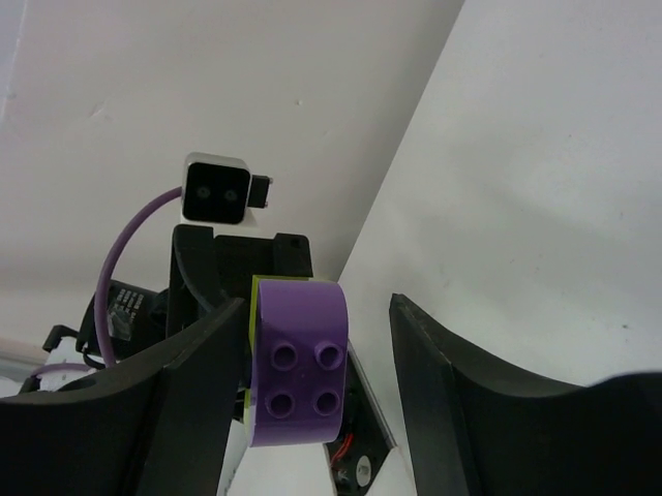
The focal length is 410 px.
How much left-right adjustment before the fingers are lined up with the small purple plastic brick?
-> left: 6 mm
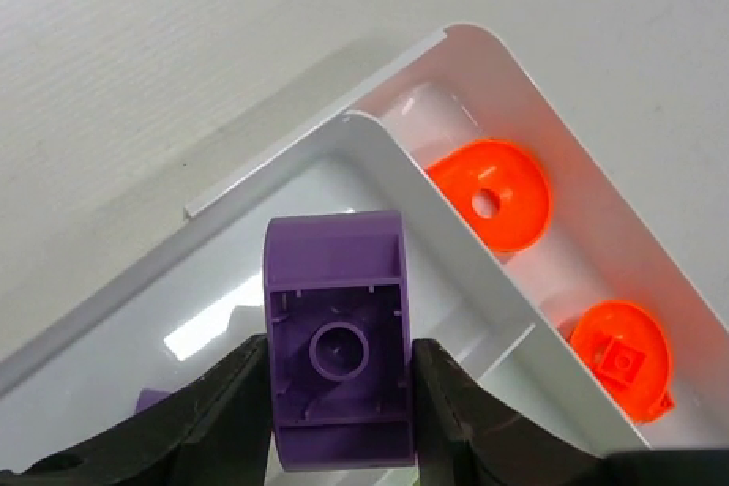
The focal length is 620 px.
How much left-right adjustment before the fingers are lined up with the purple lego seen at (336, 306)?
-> left: 3 mm
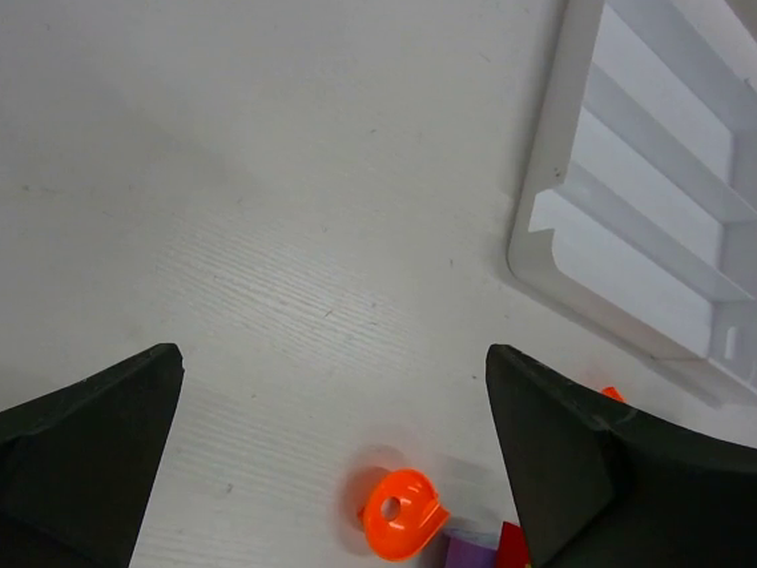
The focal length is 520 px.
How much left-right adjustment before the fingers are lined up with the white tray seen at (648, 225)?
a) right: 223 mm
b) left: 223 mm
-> a)
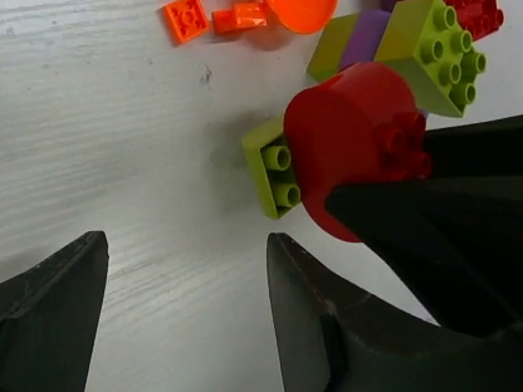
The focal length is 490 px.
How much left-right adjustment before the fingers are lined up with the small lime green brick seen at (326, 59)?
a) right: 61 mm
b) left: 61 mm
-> a)
